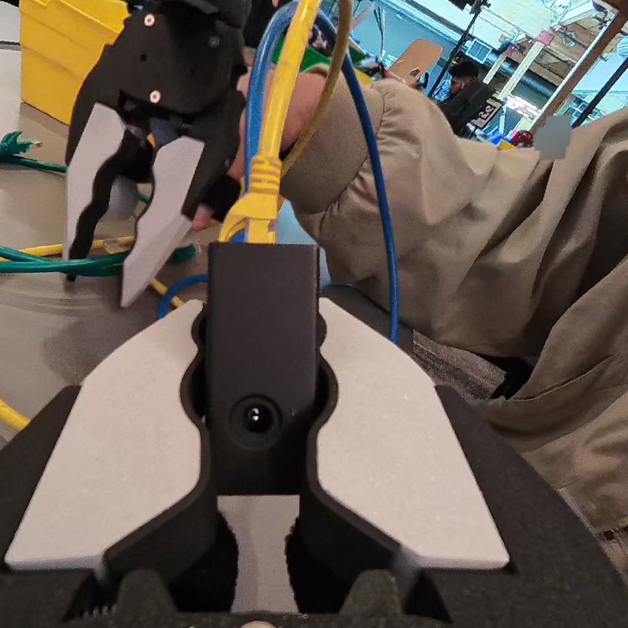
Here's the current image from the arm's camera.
the black switch at (262,361) depth (centimeters) = 9.3
range the black switch at (262,361) to the yellow bin at (66,49) (centimeters) = 45.5
distance from camera to pixel (400,368) (centimeters) = 10.0
